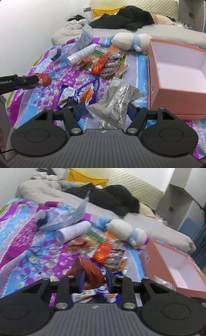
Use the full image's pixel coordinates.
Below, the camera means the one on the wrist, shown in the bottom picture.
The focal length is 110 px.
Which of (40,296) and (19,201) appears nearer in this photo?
(40,296)

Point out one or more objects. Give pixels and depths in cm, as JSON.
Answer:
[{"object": "crumpled orange-brown snack packet", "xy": [90, 271], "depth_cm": 13.8}]

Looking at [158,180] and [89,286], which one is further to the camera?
[158,180]

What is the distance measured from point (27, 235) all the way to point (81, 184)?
2.904 feet

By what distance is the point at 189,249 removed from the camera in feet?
3.414

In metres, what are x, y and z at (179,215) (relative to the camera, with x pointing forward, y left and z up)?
(1.810, -1.536, 0.688)

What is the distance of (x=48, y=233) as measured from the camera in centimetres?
41.9

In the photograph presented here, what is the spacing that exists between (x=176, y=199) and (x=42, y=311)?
8.730 ft

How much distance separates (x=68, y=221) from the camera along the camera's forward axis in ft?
1.441

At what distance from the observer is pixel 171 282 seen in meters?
0.311

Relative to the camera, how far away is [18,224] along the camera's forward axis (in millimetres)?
384

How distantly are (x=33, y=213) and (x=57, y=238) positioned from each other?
0.243 metres

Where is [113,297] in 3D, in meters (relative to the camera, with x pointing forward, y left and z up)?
(0.292, -0.028, -0.124)

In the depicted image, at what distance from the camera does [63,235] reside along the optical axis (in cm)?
41.0

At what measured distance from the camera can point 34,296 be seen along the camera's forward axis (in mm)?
61

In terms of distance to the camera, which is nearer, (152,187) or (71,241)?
(71,241)

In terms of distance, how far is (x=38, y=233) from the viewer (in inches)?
15.45

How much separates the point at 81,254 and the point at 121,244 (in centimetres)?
22.0
